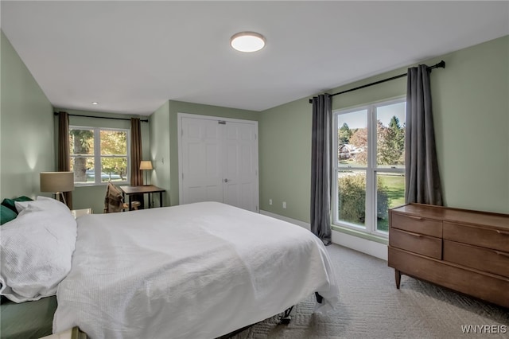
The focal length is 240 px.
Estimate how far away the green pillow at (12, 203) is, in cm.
196.3
